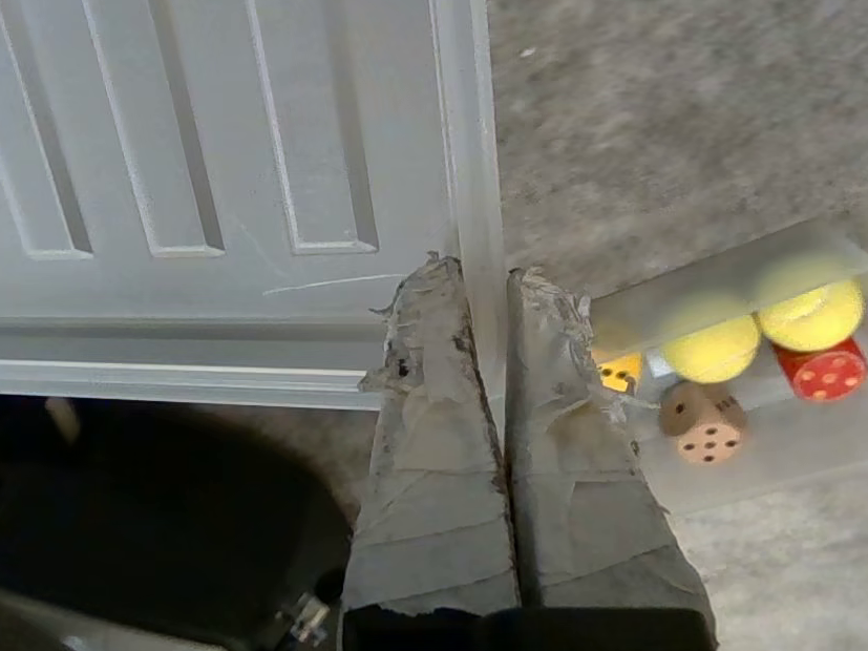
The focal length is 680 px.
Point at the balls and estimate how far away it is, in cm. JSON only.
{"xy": [710, 347], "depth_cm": 45.9}
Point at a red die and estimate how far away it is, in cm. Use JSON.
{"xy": [823, 369], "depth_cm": 47.3}
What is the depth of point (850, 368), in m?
0.470
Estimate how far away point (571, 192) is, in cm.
46.7
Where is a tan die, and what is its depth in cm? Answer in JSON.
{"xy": [701, 423], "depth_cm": 51.6}
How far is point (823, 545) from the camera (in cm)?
67.2
